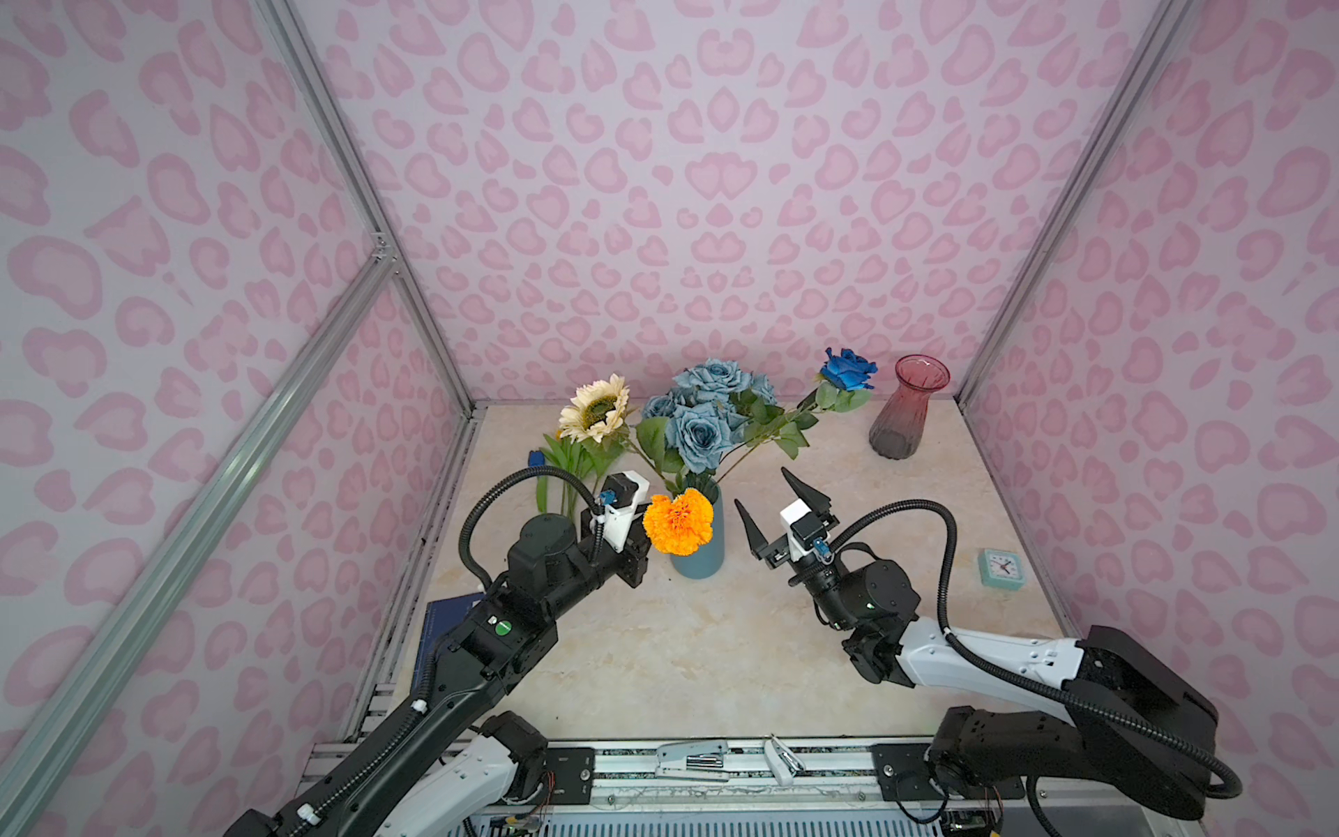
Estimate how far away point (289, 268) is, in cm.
73.8
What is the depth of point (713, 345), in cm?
114.9
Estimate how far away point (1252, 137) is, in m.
0.642
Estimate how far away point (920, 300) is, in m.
1.066
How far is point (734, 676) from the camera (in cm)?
84.3
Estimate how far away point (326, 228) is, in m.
0.809
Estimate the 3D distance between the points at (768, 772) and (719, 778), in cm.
7.7
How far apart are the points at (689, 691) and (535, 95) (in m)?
0.951
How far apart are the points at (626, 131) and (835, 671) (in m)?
0.931
